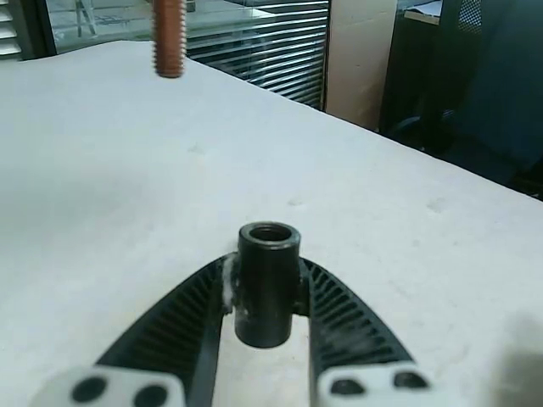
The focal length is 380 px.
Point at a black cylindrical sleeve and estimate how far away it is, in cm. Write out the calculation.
Location: (269, 282)
Opposite edges: (265, 347), (270, 222)
Span in pixels = sqrt((270 - 265)^2 + (347 - 222)^2) = 125 px
Physical span: about 4.2 cm
Depth = focal length * physical span / span in pixels = 380 * 4.2 / 125 = 12.8 cm
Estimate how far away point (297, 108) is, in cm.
53.5
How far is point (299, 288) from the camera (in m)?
0.126
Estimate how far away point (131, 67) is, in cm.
57.9
